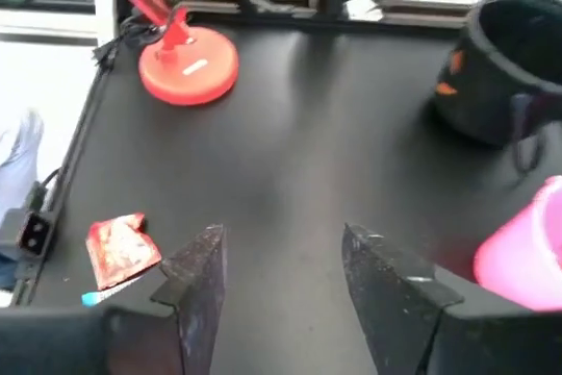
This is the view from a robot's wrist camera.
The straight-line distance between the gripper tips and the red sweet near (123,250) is 0.316 m.
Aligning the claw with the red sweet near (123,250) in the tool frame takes 0.155 m left and 0.146 m down.
